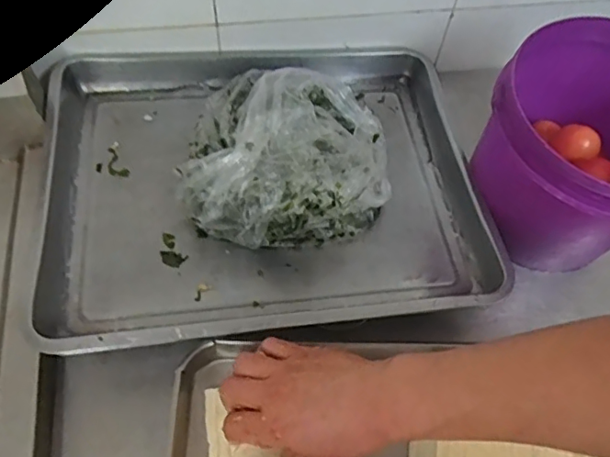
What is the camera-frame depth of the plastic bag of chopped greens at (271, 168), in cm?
60.6
